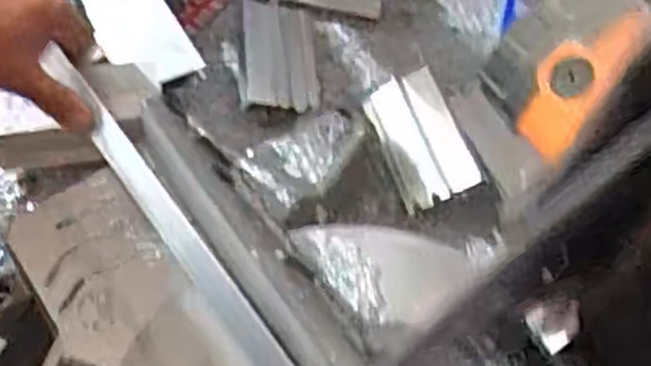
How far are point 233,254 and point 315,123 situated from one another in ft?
0.645

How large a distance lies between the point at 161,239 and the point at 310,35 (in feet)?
1.032

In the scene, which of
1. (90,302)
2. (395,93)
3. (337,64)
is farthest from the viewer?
(337,64)

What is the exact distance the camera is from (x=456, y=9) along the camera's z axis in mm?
806

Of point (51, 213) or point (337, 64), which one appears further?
point (337, 64)

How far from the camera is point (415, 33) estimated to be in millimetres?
786

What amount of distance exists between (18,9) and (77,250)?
156 mm

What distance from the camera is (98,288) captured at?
19.78 inches

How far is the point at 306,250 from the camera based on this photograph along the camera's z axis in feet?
1.742

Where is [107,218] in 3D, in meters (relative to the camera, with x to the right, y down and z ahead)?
(-0.138, 0.023, 0.525)

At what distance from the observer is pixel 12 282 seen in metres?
0.516

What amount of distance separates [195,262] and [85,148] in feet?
0.640

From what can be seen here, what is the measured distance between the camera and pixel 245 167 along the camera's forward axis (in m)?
0.584

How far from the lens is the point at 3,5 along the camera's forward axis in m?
0.510

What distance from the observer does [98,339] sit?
1.605 feet

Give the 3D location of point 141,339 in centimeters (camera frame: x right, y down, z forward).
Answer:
(-10.8, 9.2, 49.1)

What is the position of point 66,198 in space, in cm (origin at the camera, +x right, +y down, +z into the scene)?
(-16.7, 1.0, 53.1)

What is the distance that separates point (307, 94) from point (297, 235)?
0.696ft

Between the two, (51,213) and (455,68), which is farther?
(455,68)

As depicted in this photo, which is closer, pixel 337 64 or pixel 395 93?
pixel 395 93

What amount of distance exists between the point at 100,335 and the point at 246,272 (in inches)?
4.07

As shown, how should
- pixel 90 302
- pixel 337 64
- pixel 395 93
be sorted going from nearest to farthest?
pixel 90 302, pixel 395 93, pixel 337 64

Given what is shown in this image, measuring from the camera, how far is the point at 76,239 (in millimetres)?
519
